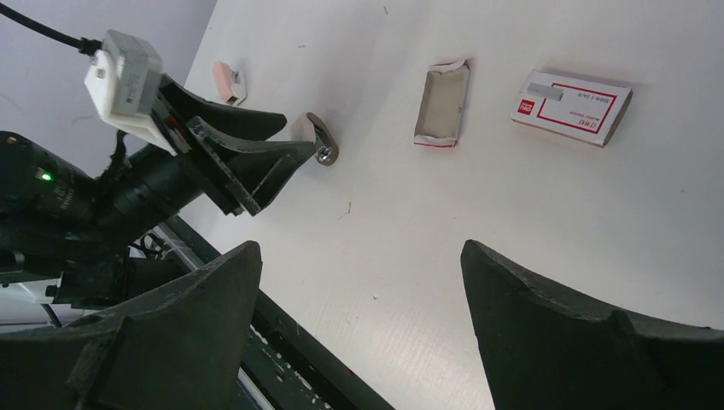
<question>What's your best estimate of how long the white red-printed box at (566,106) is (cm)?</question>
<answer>6.9 cm</answer>
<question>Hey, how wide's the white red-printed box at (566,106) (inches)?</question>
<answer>1.5 in</answer>
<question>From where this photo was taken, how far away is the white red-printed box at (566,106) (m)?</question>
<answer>0.253 m</answer>
